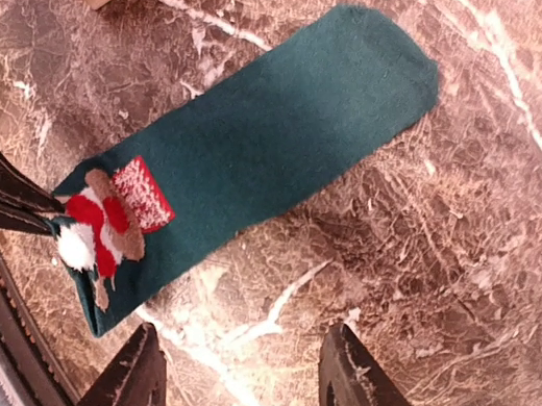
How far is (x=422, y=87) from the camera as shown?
0.613ft

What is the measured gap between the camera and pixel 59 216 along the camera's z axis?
13.9 centimetres

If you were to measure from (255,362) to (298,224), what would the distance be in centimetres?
7.9

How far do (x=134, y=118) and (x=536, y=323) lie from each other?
0.275 m

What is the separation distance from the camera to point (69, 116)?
209mm

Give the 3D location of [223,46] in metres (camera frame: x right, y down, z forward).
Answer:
(-0.027, -0.096, 0.202)

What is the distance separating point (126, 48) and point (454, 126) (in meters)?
0.210

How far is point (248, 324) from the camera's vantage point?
0.184m

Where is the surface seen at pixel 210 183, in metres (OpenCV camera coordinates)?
(-0.033, -0.010, 0.189)

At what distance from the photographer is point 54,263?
19.9cm

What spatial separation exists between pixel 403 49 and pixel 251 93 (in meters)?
0.095

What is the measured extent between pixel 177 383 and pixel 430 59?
0.242m

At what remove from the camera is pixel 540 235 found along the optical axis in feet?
0.565

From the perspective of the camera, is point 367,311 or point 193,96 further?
point 193,96

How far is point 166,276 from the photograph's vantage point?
18.8 centimetres

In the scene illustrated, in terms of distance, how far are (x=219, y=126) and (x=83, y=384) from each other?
0.185 meters

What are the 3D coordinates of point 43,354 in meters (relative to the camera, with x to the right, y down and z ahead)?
(-0.154, 0.103, 0.193)

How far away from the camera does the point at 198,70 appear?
0.202 meters

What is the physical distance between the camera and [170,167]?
19.0 cm

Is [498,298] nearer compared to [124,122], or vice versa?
[498,298]
